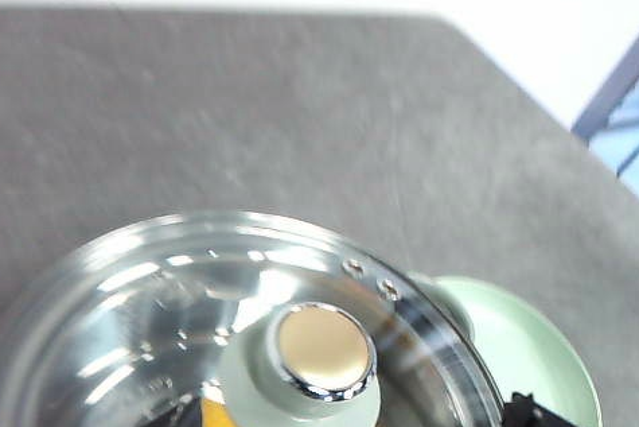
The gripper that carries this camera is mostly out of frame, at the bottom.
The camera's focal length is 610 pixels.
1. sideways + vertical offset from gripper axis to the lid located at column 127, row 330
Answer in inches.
left: 4.6 in, then down: 2.3 in
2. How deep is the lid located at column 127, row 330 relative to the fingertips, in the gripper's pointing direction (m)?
0.176 m
